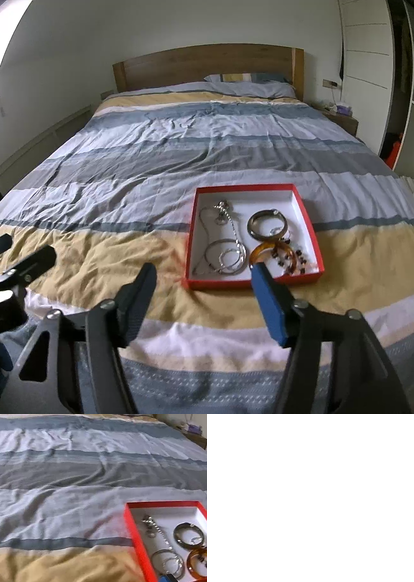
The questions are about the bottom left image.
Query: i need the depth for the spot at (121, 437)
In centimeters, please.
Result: 94.5 centimeters.
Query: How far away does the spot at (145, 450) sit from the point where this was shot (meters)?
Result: 0.816 meters.
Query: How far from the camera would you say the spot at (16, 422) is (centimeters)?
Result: 103.2 centimeters.
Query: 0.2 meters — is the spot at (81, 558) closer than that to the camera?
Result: Nope.
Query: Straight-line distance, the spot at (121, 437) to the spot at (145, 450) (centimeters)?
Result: 18.6 centimeters.
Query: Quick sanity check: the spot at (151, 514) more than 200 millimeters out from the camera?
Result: Yep.
